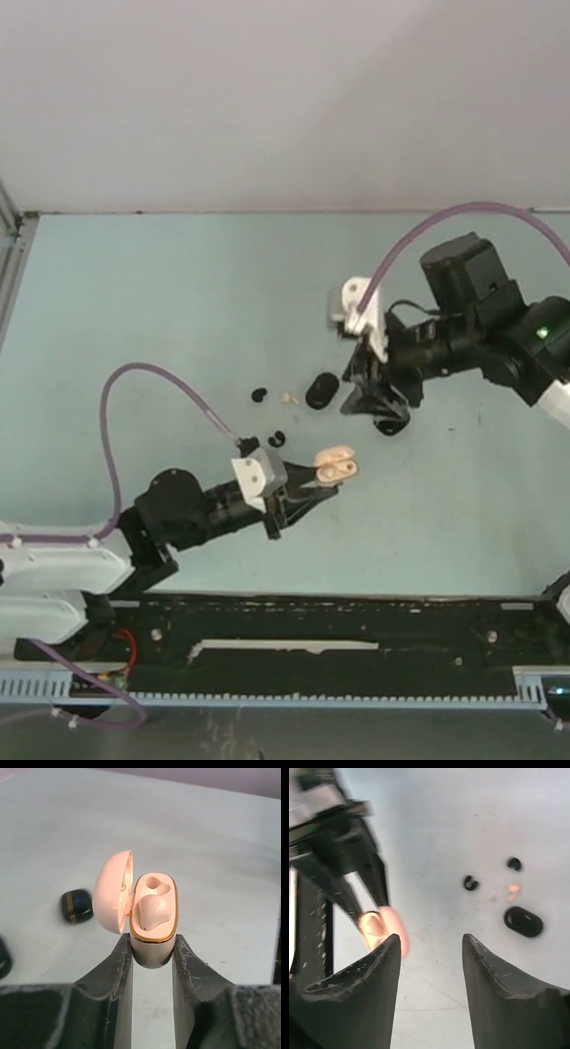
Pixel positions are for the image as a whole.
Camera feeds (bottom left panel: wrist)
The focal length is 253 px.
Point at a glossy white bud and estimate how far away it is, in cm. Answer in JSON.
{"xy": [151, 912], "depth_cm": 11.3}
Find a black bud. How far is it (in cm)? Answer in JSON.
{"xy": [76, 905], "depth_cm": 33.0}
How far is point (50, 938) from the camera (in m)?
0.323
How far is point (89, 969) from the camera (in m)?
0.295
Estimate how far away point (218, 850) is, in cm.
44.7
